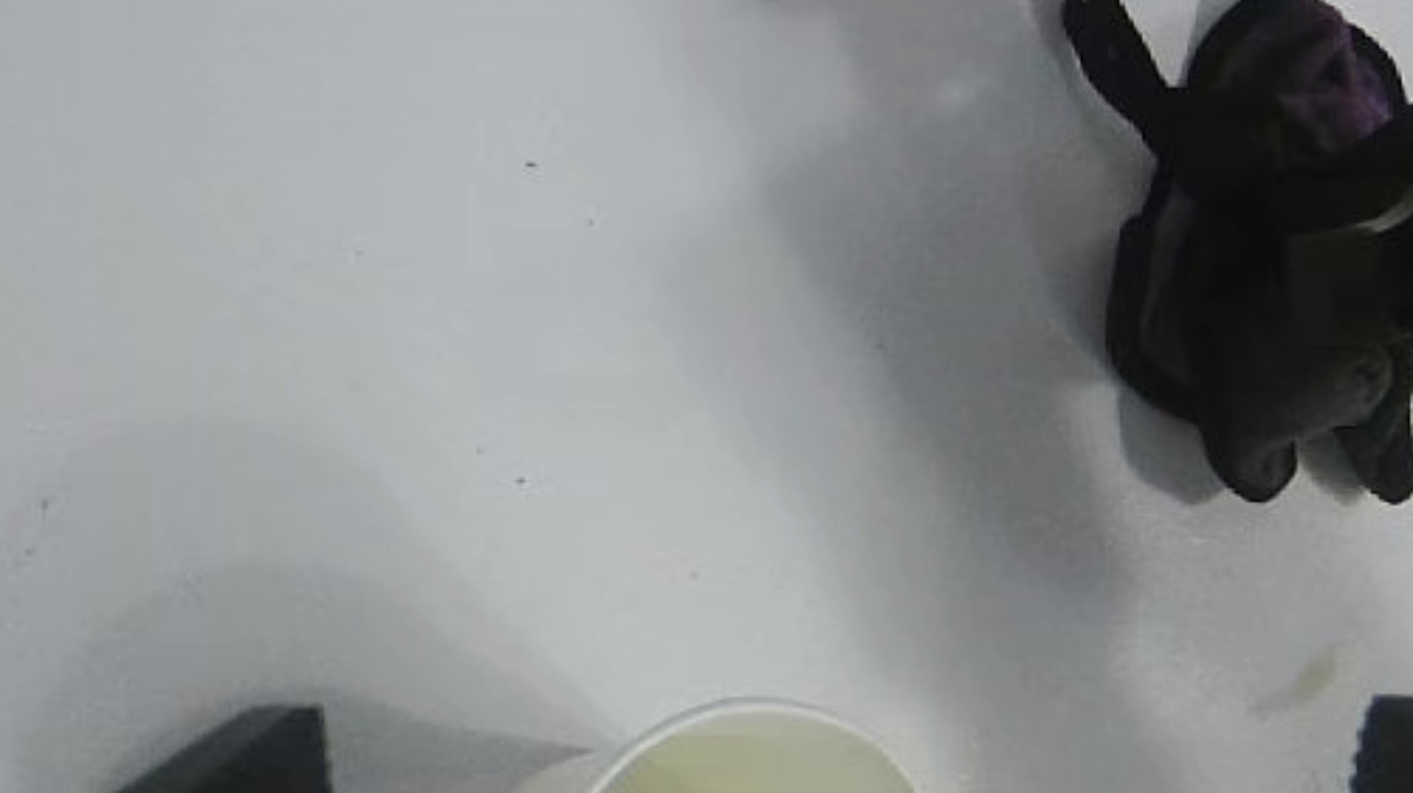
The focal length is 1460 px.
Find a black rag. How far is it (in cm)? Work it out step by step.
Pixel: (1284, 88)
Endpoints: (1232, 5), (1255, 501)
Size in the image = sqrt((1255 - 1232)^2 + (501 - 5)^2) = 497 px
Real size ≈ 12.9 cm
Distance = focal length * real size / size in the image = 1460 * 12.9 / 497 = 37.9 cm
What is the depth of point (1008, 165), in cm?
34.2
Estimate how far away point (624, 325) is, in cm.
29.4
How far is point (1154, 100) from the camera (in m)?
0.353
